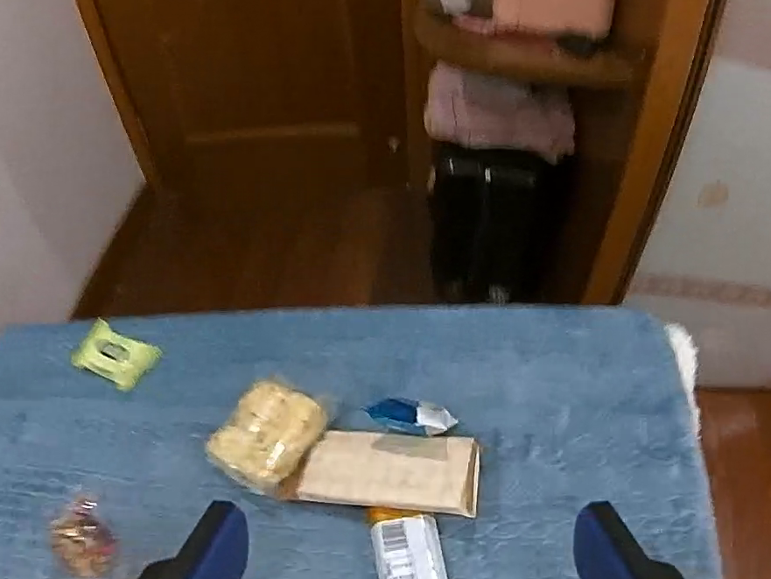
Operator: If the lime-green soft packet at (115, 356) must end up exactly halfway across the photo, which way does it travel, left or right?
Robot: right
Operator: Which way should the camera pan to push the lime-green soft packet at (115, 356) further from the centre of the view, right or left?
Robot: right
